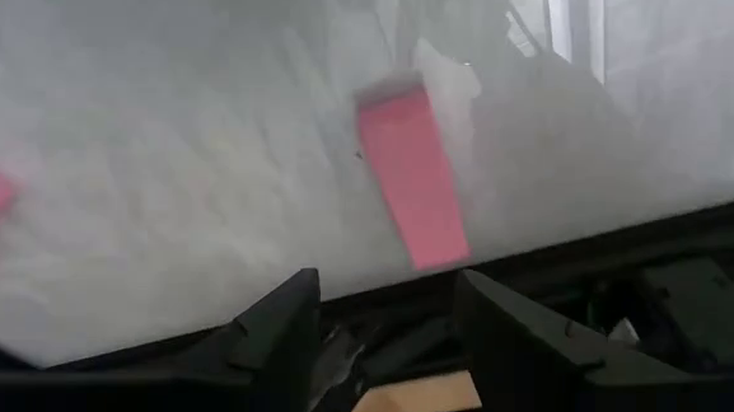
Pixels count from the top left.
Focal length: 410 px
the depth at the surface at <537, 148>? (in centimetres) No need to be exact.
17 centimetres.

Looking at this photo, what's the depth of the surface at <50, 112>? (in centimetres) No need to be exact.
15 centimetres.

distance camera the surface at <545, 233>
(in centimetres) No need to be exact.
20 centimetres.

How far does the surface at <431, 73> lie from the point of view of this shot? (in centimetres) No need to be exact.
14 centimetres.

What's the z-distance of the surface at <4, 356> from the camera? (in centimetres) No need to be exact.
26 centimetres.

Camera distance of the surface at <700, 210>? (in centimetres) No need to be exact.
19 centimetres.

